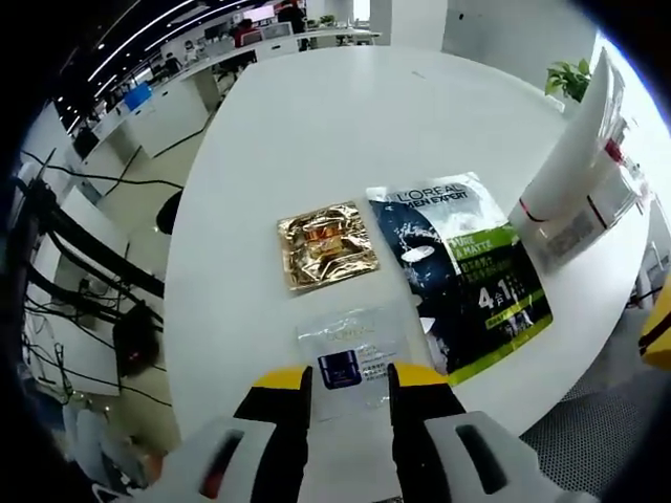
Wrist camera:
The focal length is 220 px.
> Could you tell me whether the crinkled gold foil sachet near (327, 246) would fit into a gap 30 mm wide?
No
> Checking: how far is the crinkled gold foil sachet near (327, 246) from my camera right now? I need it in mm. Number only.
157
> Tell me how far into the scene the larger dark sachet near (461, 267) sits, measured from the camera. I need it in mm. Number only.
142
> Range to the white round table near (314, 114)? I need it in mm. Number only.
249
